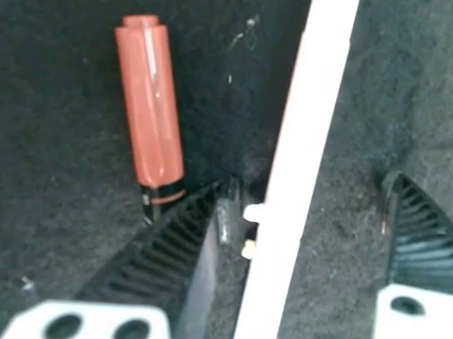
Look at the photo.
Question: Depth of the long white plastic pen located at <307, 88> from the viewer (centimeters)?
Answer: Approximately 10.9 cm.

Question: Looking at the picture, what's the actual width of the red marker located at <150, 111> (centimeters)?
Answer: Somewhere near 1.3 cm.

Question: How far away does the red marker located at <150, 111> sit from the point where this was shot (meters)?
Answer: Around 0.106 m.

